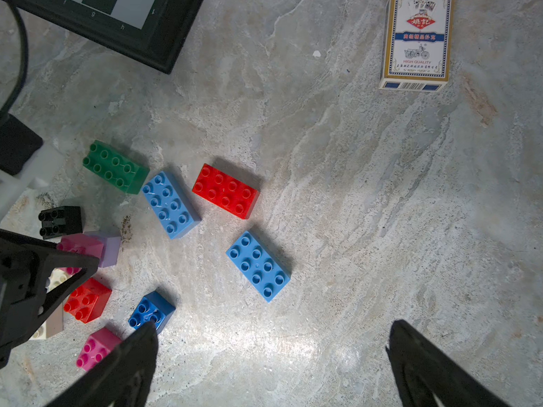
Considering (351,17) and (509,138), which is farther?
(351,17)

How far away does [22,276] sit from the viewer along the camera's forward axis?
160 millimetres

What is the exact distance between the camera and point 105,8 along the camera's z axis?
240 mm

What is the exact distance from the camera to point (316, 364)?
0.780 ft

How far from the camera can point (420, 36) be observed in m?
0.224

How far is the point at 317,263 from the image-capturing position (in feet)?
0.795

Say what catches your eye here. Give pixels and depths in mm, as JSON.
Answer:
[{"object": "card box", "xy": [414, 44], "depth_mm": 224}, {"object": "long light-blue brick", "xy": [257, 265], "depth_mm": 231}]

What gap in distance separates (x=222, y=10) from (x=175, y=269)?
284 mm

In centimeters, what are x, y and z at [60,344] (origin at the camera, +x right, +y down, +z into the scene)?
(-24.4, 15.1, 27.2)

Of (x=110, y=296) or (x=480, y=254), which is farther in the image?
(x=110, y=296)

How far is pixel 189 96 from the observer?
0.270 meters

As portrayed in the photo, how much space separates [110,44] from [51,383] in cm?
37.1

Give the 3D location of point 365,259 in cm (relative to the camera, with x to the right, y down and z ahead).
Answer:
(9.5, 5.2, 23.7)

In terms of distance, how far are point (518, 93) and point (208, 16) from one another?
33.6 cm

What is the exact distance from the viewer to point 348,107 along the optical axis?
248mm

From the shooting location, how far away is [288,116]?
255 millimetres

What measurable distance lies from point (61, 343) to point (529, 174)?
52.0cm
